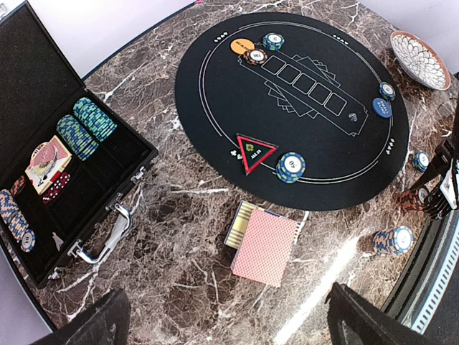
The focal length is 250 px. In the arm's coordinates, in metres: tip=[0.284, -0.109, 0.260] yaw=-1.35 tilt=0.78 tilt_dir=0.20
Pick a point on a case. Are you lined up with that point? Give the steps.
Case: pixel (41, 88)
Going straight down, the gripper lands at: (223, 276)
Offset right in the picture ~ -0.315 m
Offset up in the picture ~ 0.277 m
Picture right, in the arm's axes = (cos(yaw), sin(yaw)) = (cos(-1.35), sin(-1.35)) = (0.219, -0.976)
Picture up, in the arm's axes = (-sin(yaw), cos(yaw)) = (0.976, 0.219)
Move = offset right * picture right + offset up * picture up = -0.315 * (0.219, -0.976) + 0.277 * (0.976, 0.219) = (0.201, 0.368) m
New position = tip + move = (0.284, -0.109) + (0.201, 0.368) = (0.485, 0.259) m
Length of the move = sqrt(0.201**2 + 0.368**2) = 0.419 m
Lined up (within 0.02 m)? 0.419 >= 0.02, so no
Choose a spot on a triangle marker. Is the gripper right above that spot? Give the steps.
Triangle marker: pixel (255, 150)
Going straight down, the gripper lands at: (223, 276)
Offset right in the picture ~ 0.051 m
Offset up in the picture ~ 0.186 m
Picture right, in the arm's axes = (cos(yaw), sin(yaw)) = (cos(-1.35), sin(-1.35)) = (0.219, -0.976)
Picture up, in the arm's axes = (-sin(yaw), cos(yaw)) = (0.976, 0.219)
Move = offset right * picture right + offset up * picture up = 0.051 * (0.219, -0.976) + 0.186 * (0.976, 0.219) = (0.193, -0.009) m
New position = tip + move = (0.284, -0.109) + (0.193, -0.009) = (0.477, -0.118) m
Length of the move = sqrt(0.193**2 + (-0.009)**2) = 0.193 m
Lined up (within 0.02 m)? 0.193 >= 0.02, so no
